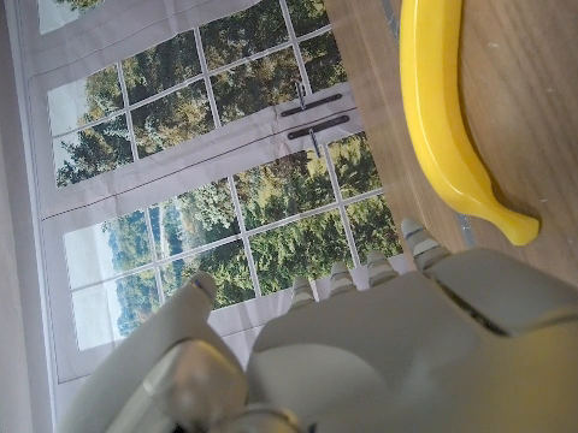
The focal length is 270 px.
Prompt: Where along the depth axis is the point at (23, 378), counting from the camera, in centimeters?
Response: 56.5 centimeters

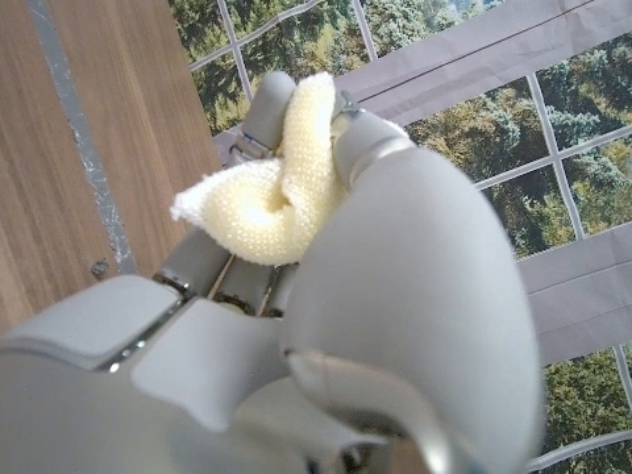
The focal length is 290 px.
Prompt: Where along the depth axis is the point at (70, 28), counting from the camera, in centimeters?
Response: 26.1 centimeters

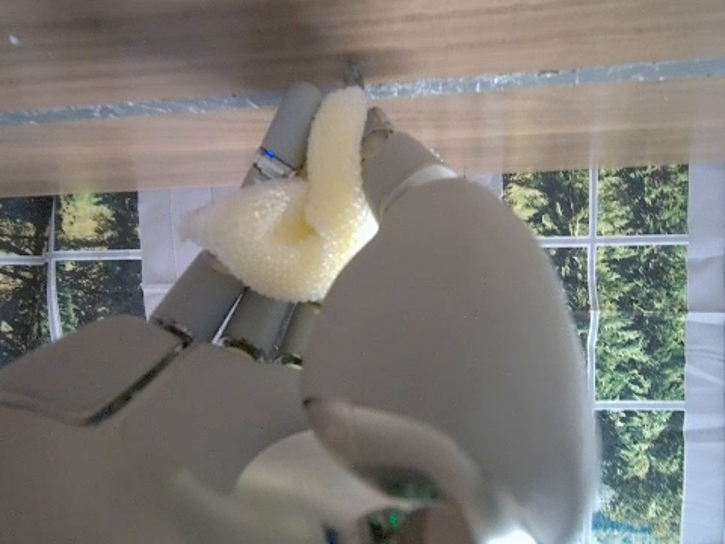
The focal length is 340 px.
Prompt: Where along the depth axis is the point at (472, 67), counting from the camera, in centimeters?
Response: 16.5 centimeters

